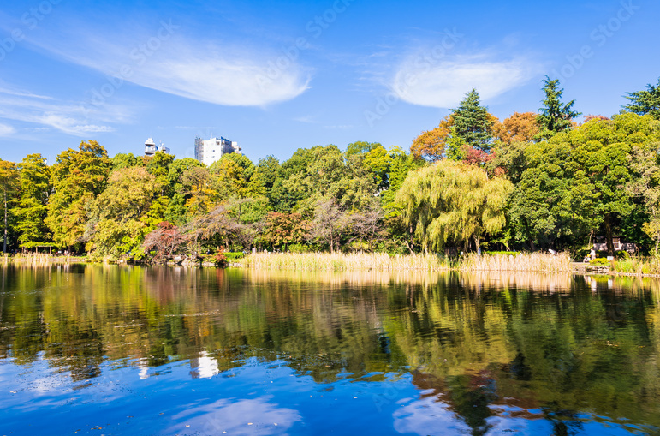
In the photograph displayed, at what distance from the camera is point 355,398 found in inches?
321

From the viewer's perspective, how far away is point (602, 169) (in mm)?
35648

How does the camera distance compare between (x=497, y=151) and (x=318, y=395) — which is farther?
(x=497, y=151)

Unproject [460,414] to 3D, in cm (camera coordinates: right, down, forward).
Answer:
(205, 306, 731)

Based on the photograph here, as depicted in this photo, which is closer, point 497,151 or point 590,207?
point 590,207

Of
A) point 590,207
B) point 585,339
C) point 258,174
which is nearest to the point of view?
point 585,339

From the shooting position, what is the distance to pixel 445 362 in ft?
33.2

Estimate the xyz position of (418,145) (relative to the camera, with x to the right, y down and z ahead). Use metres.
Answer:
(11.90, -9.80, 62.61)

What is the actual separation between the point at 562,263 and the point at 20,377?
106 ft

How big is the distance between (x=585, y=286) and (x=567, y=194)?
12.5 meters

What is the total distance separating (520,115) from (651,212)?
3361 cm

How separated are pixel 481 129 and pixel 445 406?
5513cm

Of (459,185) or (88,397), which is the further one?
(459,185)

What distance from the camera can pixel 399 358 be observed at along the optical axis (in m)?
10.7

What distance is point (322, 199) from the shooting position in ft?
161

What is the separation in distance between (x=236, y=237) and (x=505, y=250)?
94.3ft

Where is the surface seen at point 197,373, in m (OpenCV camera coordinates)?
(-2.67, 3.12, 9.71)

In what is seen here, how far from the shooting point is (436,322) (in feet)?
48.7

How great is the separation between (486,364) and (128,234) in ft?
175

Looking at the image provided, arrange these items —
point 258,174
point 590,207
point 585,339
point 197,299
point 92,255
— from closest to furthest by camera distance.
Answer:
point 585,339 → point 197,299 → point 590,207 → point 92,255 → point 258,174

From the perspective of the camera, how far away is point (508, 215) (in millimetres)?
39289

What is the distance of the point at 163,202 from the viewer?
196 ft

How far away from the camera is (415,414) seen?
24.1 ft
